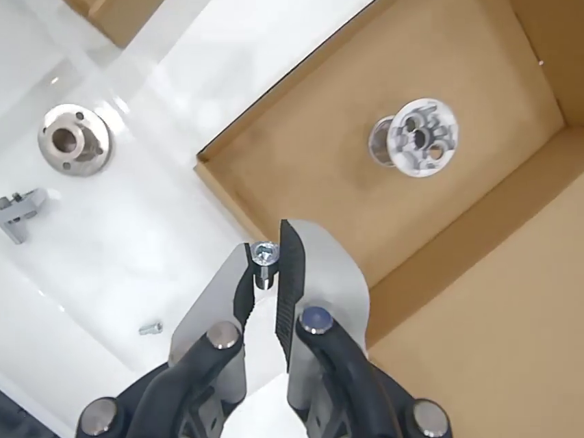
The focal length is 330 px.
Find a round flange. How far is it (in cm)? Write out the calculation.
Pixel: (74, 138)
Endpoints: (41, 128), (110, 153)
Apparent size = √((110 - 41)² + (153 - 128)²) = 73 px
True size ≈ 5.9 cm
Distance from the camera = focal length × true size / apparent size = 330 × 5.9 / 73 = 26.7 cm
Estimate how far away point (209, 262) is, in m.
0.318
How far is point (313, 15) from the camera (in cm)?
27.6
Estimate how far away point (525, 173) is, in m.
0.312
